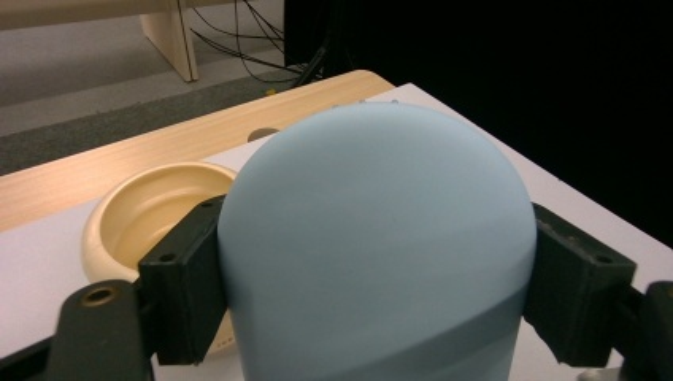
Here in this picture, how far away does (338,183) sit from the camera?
0.233 ft

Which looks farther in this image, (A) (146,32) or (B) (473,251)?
(A) (146,32)

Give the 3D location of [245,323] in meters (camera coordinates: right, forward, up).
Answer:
(-0.022, 0.083, -0.032)

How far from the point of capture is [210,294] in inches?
3.06

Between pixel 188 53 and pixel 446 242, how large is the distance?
5.799ft

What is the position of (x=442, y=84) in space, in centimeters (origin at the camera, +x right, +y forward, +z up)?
(34.0, 111.2, 34.3)

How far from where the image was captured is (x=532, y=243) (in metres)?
0.08

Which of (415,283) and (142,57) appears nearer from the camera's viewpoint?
(415,283)

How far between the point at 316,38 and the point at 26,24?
40.40 inches

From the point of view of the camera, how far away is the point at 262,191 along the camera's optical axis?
0.07m

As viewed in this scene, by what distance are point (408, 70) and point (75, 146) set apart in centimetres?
126.2

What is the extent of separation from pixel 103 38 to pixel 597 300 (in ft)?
7.88

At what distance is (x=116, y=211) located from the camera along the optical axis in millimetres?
206

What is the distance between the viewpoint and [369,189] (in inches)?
2.78

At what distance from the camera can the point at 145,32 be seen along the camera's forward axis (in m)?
1.95

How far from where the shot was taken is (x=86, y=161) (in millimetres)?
377

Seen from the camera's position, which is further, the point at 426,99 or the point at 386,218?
the point at 426,99

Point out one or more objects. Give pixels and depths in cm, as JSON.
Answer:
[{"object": "cream bowl", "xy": [140, 215], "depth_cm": 22.8}]
